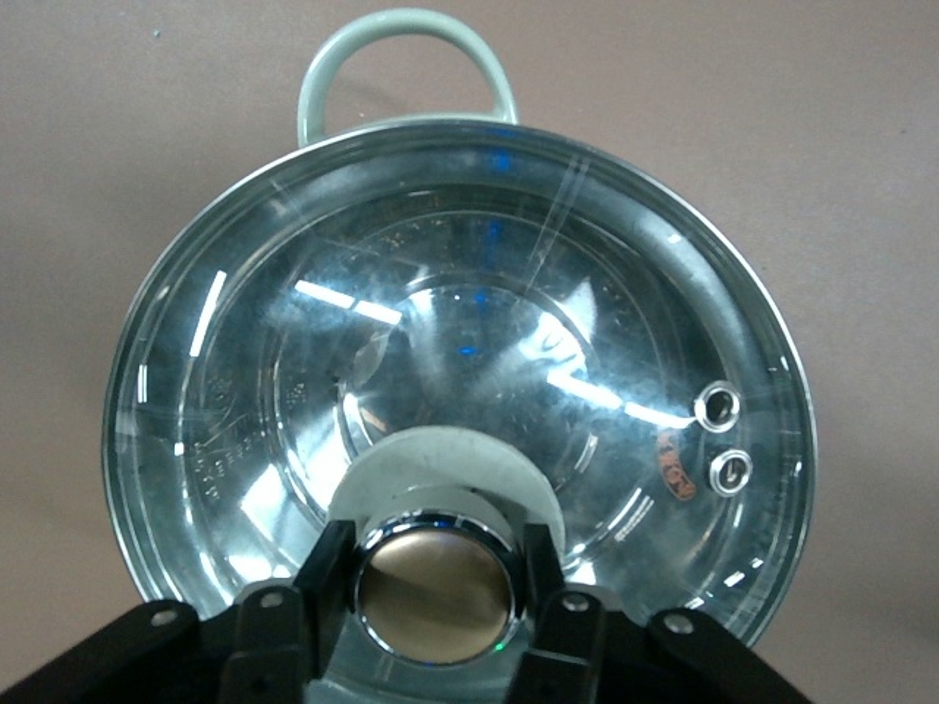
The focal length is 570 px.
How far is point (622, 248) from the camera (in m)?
0.18
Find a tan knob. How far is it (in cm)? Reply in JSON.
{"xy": [433, 587], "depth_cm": 13.4}
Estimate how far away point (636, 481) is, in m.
0.21
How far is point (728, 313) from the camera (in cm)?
18.3
